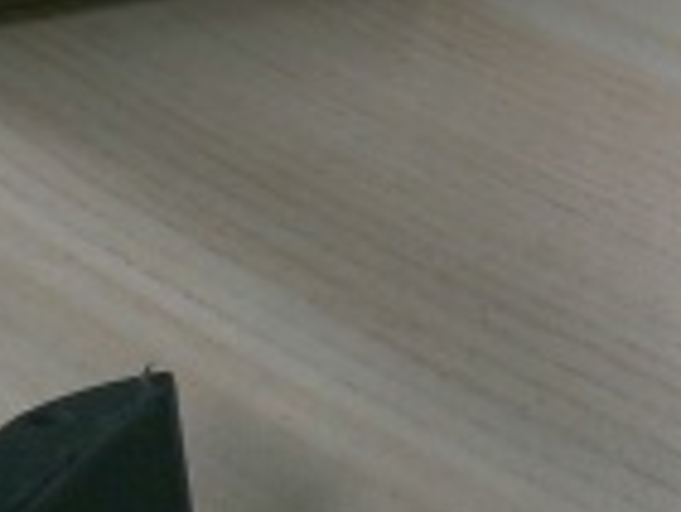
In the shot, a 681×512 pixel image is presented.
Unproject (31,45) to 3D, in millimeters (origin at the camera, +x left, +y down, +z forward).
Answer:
(36, -25, 144)

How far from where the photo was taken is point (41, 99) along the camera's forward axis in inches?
5.45

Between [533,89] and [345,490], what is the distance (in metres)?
0.052

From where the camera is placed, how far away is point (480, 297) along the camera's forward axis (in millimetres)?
111

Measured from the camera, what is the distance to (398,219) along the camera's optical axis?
119 millimetres

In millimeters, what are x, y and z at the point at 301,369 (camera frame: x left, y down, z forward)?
(3, 12, 111)

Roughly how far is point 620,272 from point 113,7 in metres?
0.074

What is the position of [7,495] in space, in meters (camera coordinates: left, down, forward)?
(0.019, 0.014, 0.068)

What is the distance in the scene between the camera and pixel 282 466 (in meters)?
0.106

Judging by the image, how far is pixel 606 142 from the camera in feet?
0.389

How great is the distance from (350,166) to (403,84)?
1.3 centimetres

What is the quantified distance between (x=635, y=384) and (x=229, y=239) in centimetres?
4.7

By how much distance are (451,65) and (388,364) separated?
0.040 m

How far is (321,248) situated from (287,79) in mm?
25

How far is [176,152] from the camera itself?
130 millimetres

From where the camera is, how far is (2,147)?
136mm

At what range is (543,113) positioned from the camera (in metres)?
0.122

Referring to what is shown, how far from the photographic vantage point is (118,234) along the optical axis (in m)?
0.125
